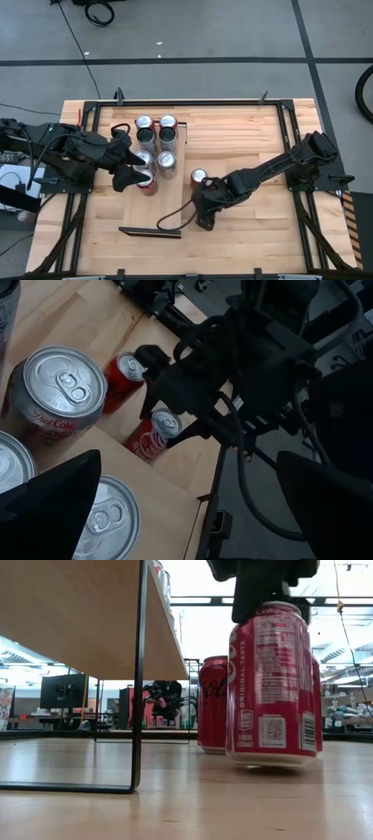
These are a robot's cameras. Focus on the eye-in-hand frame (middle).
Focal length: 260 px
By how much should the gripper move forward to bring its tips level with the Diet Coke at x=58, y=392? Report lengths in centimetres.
Approx. 6.4cm
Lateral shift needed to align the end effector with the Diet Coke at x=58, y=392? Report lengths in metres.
Left 0.080m
